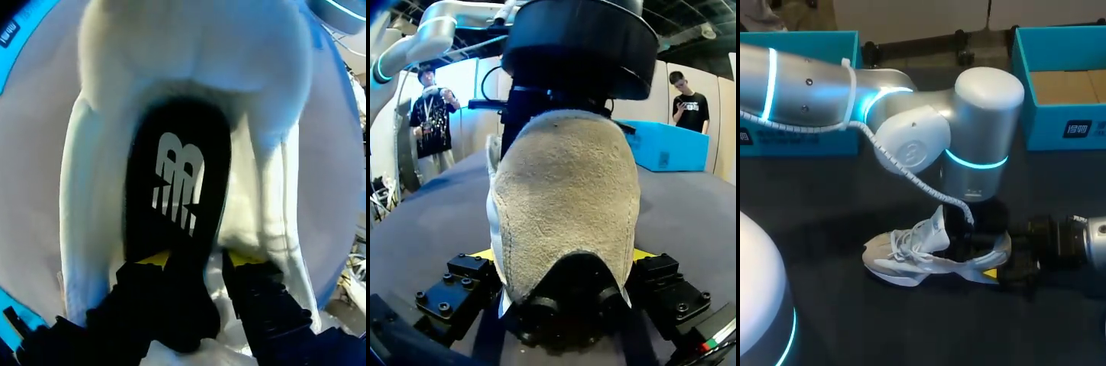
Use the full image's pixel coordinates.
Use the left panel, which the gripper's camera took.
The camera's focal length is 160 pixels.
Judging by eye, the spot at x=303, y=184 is 140 millimeters from the camera.
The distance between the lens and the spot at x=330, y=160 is 141 millimeters.
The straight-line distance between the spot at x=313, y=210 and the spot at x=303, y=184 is 40 millimeters.
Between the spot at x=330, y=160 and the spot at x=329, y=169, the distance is 13 millimeters.
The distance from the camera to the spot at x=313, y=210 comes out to 144 millimeters.
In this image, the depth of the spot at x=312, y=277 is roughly 158 millimeters.
